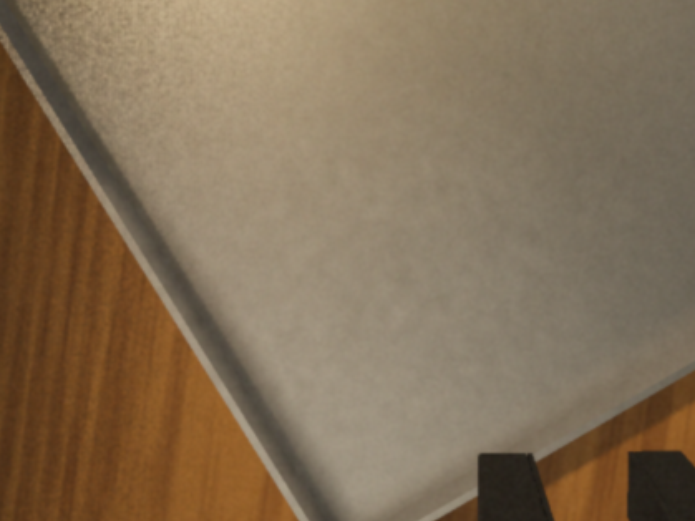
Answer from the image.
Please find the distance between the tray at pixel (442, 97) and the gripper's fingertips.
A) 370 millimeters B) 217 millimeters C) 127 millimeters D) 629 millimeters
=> B
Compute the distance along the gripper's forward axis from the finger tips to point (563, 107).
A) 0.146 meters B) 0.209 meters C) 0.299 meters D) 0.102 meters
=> B
